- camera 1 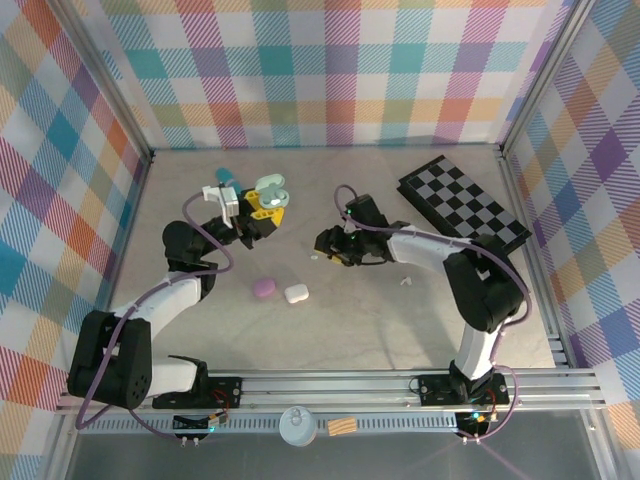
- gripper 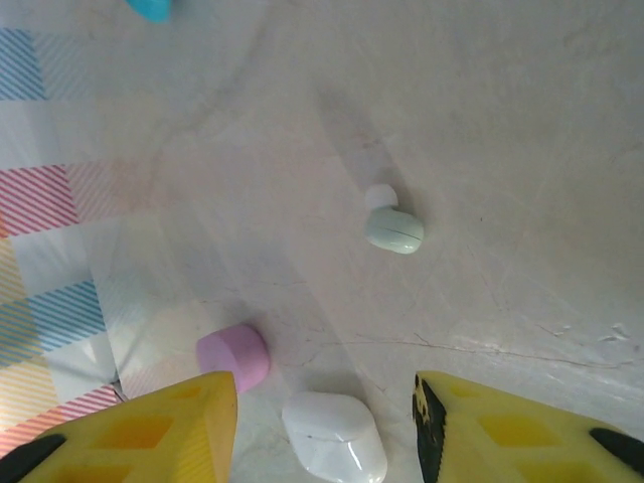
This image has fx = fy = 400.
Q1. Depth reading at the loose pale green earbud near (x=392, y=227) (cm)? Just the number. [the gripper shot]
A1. 13.6

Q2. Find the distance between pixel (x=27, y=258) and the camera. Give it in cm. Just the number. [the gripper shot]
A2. 54.2

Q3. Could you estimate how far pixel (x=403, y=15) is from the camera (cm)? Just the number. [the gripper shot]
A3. 12.7

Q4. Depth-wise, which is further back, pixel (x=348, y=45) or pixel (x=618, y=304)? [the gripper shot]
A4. pixel (x=348, y=45)

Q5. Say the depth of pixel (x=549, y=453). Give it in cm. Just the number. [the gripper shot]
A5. 5.7

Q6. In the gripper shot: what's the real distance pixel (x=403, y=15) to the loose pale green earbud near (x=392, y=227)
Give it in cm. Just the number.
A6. 6.9

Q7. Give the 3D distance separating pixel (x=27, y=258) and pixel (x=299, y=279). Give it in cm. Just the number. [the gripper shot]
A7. 51.9

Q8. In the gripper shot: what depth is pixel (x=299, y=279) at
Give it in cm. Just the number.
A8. 20.3

